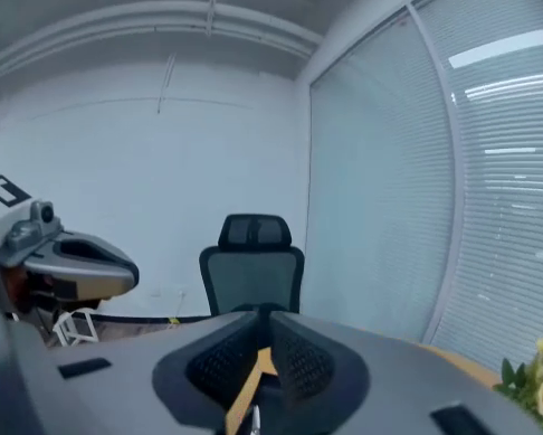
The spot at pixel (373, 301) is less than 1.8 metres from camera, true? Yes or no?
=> Yes
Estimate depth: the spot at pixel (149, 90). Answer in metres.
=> Approximately 1.143 metres
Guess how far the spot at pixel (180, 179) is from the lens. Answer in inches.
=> Approximately 51.9 inches
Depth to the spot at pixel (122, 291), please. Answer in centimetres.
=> Approximately 12.0 centimetres
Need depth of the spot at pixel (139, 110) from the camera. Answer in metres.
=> Approximately 1.139 metres
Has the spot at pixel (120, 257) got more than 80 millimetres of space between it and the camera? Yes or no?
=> Yes
